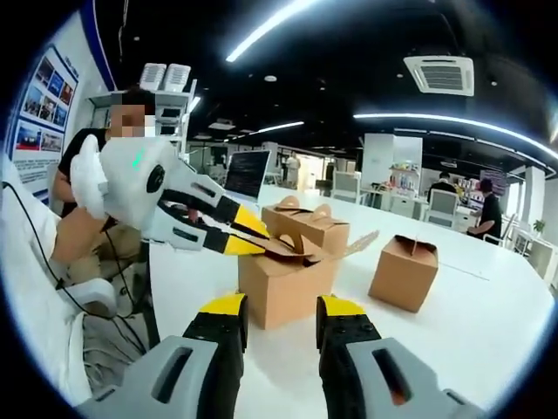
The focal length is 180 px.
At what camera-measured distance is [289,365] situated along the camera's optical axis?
134mm

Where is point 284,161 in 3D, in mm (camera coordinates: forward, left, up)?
(5339, -70, 1475)

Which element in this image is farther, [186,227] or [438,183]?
[438,183]

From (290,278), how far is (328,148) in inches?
213.90

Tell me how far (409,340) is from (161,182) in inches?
12.23

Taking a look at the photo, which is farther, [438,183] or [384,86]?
[384,86]

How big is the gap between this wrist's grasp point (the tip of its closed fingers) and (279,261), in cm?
6.3

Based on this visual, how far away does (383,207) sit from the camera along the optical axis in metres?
4.313

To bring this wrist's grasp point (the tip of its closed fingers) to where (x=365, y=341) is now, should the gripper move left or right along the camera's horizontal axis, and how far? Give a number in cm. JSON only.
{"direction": "right", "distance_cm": 1.8}

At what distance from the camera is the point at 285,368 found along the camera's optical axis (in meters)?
0.129

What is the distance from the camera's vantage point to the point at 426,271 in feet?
0.602

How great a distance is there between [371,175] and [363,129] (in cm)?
133.4

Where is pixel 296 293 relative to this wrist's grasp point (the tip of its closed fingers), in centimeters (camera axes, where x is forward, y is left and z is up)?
(5.4, -0.4, -3.3)

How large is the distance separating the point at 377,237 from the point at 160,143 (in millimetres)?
598

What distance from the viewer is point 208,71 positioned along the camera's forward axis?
237.0 cm

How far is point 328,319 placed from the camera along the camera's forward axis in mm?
68

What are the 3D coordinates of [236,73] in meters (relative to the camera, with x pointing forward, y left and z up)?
(2.552, 0.818, 2.453)

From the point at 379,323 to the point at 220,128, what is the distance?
592.6 cm

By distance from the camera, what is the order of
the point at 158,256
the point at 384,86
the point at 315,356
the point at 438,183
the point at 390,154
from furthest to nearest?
the point at 390,154 → the point at 384,86 → the point at 438,183 → the point at 158,256 → the point at 315,356

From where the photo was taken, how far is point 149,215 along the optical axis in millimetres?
123

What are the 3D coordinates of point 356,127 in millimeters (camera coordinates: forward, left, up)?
(4468, -2063, 2337)

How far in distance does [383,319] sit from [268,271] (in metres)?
0.180

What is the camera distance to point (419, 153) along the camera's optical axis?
2.856m

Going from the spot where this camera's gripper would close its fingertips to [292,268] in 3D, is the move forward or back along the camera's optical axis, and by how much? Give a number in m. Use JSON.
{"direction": "forward", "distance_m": 0.050}

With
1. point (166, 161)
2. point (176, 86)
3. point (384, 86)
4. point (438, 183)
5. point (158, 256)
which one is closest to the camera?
point (166, 161)

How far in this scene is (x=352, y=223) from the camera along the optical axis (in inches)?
26.58

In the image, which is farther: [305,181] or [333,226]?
[305,181]
